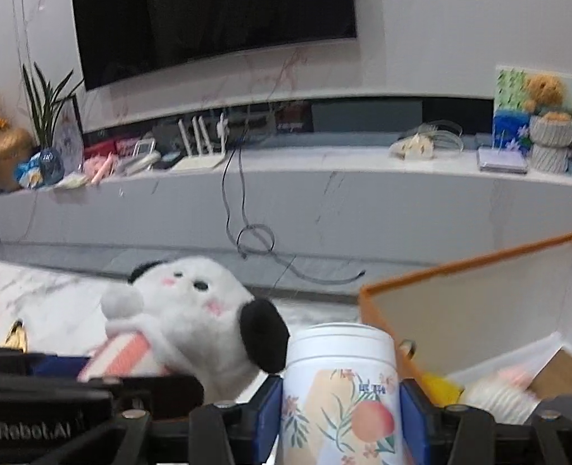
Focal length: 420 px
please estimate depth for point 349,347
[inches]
5.2
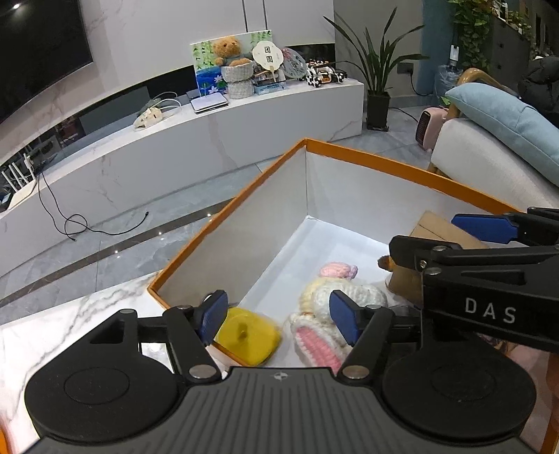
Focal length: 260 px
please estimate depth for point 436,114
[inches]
40.8
